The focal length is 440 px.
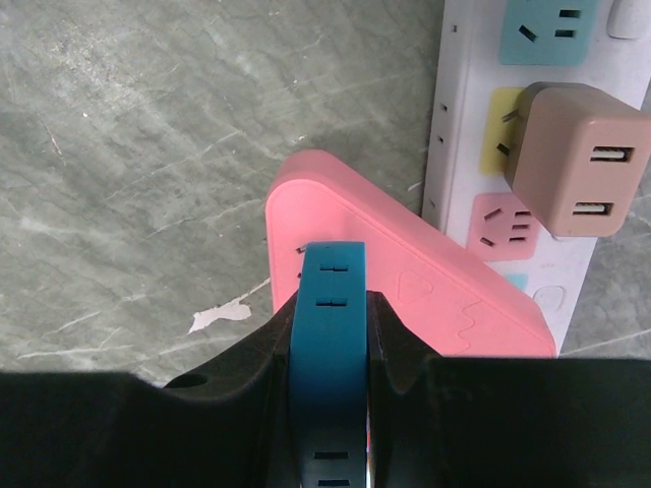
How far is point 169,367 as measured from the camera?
9.57 inches

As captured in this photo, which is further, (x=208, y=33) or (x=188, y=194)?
(x=188, y=194)

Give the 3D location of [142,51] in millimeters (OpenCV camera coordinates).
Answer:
(-67, -71, 167)

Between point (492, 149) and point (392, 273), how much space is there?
0.063 meters

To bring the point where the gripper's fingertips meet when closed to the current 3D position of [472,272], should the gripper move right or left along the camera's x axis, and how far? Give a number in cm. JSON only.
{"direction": "right", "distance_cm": 5.1}

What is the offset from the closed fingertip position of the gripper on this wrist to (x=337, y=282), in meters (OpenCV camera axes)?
(-0.003, -0.008, -0.038)

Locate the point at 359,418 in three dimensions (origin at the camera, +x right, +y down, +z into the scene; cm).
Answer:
(0.7, 3.7, 9.4)

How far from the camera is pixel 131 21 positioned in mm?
162

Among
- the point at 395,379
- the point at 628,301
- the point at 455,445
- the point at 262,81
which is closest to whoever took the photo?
the point at 455,445

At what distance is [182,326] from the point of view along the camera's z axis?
23.1cm

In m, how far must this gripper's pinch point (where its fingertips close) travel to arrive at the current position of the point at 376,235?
0.025

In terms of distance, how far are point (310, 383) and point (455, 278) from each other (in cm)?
8.5

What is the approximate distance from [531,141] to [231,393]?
0.132m

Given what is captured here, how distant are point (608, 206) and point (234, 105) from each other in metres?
0.142

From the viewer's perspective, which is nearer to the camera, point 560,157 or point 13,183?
point 560,157

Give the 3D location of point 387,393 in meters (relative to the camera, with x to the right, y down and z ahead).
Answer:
(0.009, 0.023, 0.067)

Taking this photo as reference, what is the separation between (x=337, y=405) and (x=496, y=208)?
0.122 m

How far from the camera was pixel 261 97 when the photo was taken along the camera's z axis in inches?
7.06

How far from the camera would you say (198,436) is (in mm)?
50

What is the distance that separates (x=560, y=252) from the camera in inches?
7.72

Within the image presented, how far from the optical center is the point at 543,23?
0.146m

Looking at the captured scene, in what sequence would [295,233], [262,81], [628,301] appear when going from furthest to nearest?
[628,301] > [262,81] > [295,233]

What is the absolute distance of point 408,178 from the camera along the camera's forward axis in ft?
0.668

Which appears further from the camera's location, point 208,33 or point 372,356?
point 208,33

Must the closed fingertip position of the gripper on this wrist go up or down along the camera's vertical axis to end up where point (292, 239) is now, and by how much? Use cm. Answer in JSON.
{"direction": "up", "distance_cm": 2.0}

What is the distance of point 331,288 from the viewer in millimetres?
109

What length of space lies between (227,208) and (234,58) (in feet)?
0.209
